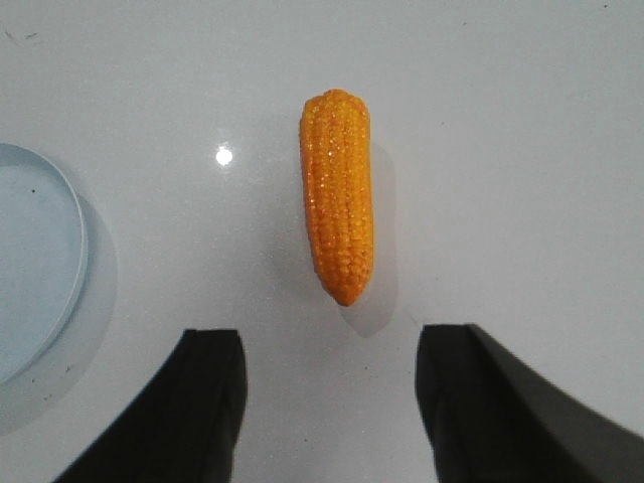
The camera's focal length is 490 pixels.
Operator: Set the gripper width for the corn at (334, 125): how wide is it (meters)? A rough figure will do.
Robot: 0.04 m
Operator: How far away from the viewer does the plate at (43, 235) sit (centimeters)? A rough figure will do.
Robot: 35 cm
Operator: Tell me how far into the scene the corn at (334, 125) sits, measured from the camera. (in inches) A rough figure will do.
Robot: 12 in
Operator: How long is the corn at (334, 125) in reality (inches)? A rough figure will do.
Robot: 5 in
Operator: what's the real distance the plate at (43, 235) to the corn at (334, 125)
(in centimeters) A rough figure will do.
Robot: 22 cm
